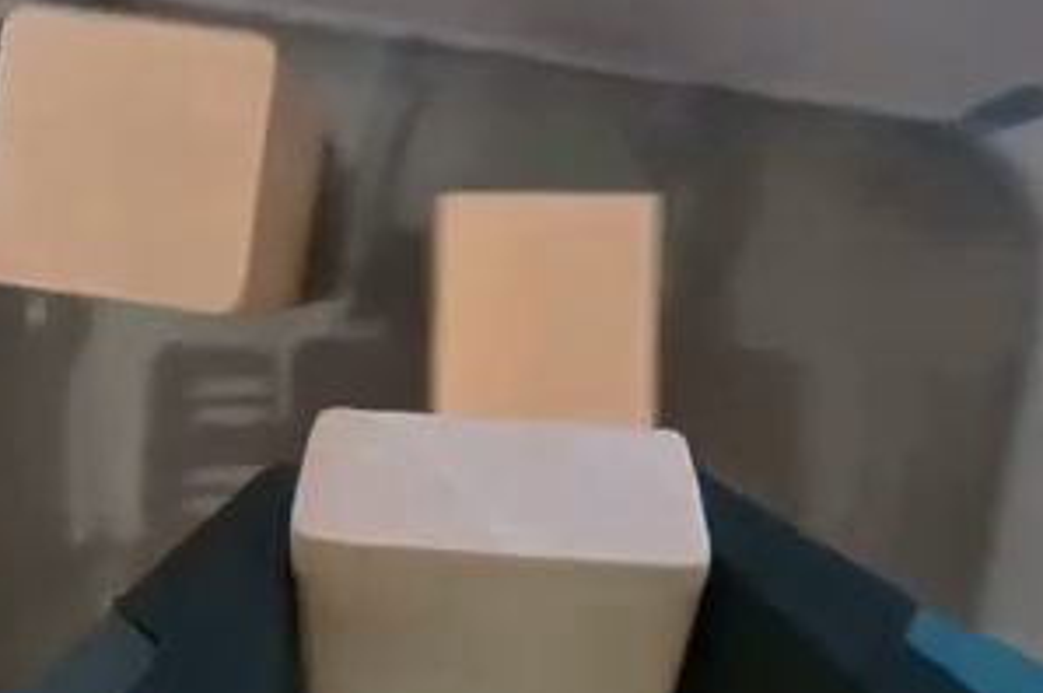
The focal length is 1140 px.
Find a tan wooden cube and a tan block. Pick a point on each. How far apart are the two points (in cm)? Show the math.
Tan wooden cube: at (547, 257), depth ~ 14.1 cm
Tan block: at (152, 141), depth ~ 12.4 cm
Difference across the image ~ 4.8 cm
Depth difference = 14.1 - 12.4 = 1.7 cm
Straight-line distance = sqrt(difference across the image**2 + depth difference**2) = sqrt(4.8**2 + 1.7**2) = 5.1 cm
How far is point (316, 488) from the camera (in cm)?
8.6
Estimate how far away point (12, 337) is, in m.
0.191
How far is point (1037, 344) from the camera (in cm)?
20.3
